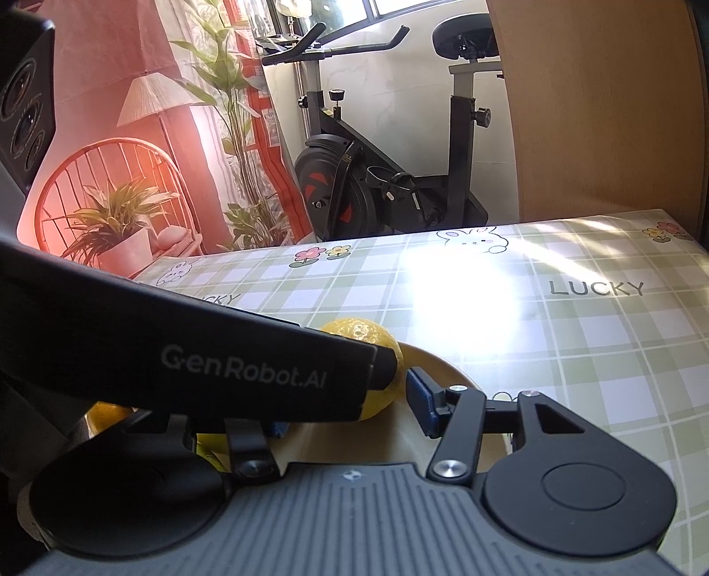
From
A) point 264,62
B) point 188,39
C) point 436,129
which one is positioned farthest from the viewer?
point 436,129

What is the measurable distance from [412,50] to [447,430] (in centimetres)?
128.2

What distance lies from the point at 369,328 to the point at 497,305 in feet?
0.47

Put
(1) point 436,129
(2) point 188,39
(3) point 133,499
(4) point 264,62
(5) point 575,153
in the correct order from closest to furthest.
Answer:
(3) point 133,499, (5) point 575,153, (2) point 188,39, (4) point 264,62, (1) point 436,129

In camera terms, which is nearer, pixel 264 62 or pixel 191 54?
pixel 191 54

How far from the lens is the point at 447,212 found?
944 mm

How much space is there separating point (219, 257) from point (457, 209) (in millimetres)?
689

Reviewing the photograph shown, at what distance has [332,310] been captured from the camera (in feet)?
0.96

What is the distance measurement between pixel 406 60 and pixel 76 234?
118.7cm

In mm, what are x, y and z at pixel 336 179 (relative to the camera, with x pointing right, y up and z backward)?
(-55, 401, -1128)

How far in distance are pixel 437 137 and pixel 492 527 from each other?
1.29 metres

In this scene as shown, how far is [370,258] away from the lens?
1.177 ft

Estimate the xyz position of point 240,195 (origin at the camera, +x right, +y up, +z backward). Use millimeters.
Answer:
(-346, 300, -958)

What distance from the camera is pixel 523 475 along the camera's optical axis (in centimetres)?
5.0

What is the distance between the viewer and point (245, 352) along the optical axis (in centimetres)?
6.1

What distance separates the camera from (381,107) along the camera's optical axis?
1198mm

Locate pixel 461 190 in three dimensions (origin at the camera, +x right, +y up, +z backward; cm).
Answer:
(31.0, 28.8, -87.3)

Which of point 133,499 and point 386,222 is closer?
point 133,499

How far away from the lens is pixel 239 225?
3.121 ft

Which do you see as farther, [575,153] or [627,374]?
[575,153]

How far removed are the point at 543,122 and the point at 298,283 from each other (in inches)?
15.76

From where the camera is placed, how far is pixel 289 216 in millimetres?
1168

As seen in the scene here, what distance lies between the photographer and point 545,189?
423mm
